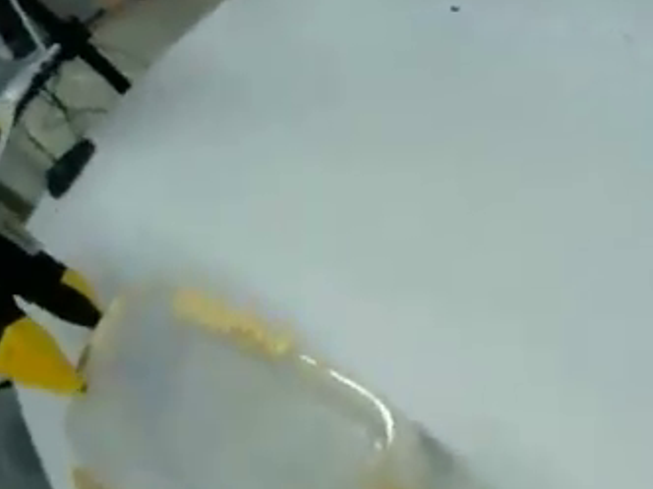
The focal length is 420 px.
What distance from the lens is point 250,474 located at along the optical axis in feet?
0.668

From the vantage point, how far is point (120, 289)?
339 millimetres

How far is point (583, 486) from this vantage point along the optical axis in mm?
138

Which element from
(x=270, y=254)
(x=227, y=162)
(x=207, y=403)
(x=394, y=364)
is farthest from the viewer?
(x=227, y=162)

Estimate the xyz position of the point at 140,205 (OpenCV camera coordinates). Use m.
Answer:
(-0.186, -0.047, 0.395)

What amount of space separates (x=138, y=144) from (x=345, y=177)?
1.038ft

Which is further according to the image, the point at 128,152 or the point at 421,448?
the point at 128,152

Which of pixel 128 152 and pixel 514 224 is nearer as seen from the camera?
pixel 514 224

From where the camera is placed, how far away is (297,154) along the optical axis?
328mm

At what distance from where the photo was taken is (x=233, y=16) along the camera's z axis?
1.973 feet

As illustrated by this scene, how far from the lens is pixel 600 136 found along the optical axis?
23.0 cm

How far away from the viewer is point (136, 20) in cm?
353.4

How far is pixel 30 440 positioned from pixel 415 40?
0.551 metres

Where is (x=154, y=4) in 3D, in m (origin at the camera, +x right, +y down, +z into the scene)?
(-1.733, -2.647, 3.617)

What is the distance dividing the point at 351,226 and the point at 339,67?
194mm

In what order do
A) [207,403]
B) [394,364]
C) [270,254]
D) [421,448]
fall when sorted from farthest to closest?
[270,254]
[207,403]
[394,364]
[421,448]

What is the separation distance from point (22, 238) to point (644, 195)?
0.379 m

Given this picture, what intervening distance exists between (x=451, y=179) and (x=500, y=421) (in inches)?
5.90

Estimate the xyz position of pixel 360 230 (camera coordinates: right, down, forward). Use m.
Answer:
(0.021, -0.009, 0.262)

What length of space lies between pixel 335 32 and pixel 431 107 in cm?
19.4

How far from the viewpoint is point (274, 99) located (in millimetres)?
390

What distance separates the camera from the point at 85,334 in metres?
0.333

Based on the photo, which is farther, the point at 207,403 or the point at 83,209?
the point at 83,209
